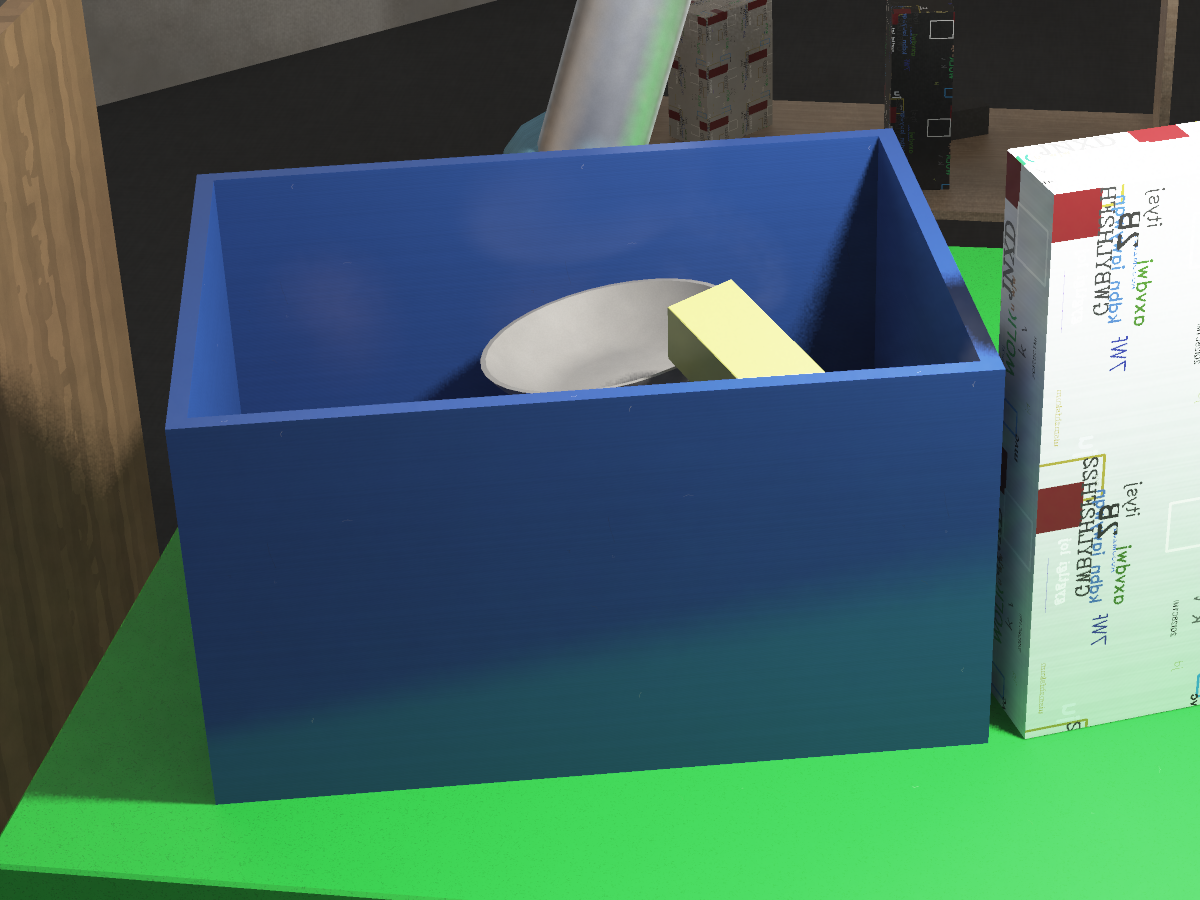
Is the spot at pixel [167, 322] located more distant from the camera compared to the bowl at [591, 340]?
Answer: Yes.
Is the spot at pixel [535, 22] located more distant from the camera compared to the spot at pixel [748, 690]?
Answer: Yes.
Is the spot at pixel [152, 457] located more distant from the camera compared to the spot at pixel [545, 865]?
Answer: Yes.
At what distance from the camera does the spot at pixel [947, 880] appear in feet? Tell me briefly.
Answer: Its depth is about 4.2 feet.
I want to know how far the spot at pixel [1184, 631] is from the camera. (Unit: feet) Tell me briefly.
Answer: Roughly 4.5 feet.
What's the 3D distance the bowl at [591, 340] to the spot at pixel [545, 865] in feet? Tell me briefly.
Answer: Best guess: 1.1 feet.
